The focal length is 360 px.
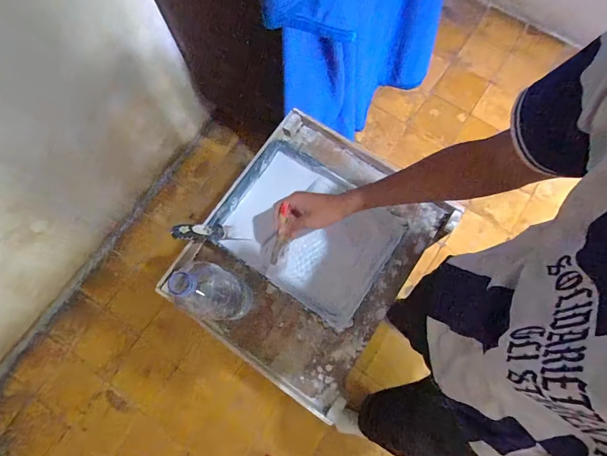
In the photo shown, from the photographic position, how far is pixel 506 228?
5.158ft

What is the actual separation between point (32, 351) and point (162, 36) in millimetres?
1275

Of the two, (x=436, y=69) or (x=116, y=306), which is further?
(x=436, y=69)

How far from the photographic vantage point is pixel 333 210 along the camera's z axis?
2.055 feet

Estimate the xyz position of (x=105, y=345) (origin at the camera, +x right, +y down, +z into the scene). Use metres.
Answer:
(-0.799, 0.475, 1.459)

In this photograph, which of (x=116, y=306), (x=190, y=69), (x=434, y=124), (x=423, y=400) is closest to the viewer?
(x=423, y=400)

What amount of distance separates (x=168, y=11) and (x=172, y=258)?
3.070 ft

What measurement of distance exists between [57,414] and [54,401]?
0.048m

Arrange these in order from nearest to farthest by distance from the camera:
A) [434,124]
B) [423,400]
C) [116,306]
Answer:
1. [423,400]
2. [116,306]
3. [434,124]

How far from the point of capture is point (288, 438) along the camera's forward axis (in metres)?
1.359

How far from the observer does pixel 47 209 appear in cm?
112.8

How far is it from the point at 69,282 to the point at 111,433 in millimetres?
606

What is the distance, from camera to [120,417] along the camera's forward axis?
1.403 meters

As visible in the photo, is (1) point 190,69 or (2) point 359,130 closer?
(1) point 190,69

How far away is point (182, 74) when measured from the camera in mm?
1359

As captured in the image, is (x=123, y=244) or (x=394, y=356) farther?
(x=123, y=244)

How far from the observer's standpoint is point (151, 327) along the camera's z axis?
1.500 m

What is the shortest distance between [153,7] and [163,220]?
0.808m

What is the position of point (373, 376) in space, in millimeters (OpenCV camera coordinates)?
(262, 556, 1354)

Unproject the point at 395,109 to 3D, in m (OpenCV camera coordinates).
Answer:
(0.434, -0.562, 1.712)

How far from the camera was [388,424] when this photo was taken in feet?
3.699

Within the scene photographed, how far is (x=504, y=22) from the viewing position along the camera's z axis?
6.495 feet

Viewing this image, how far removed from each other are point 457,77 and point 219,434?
189.9 centimetres
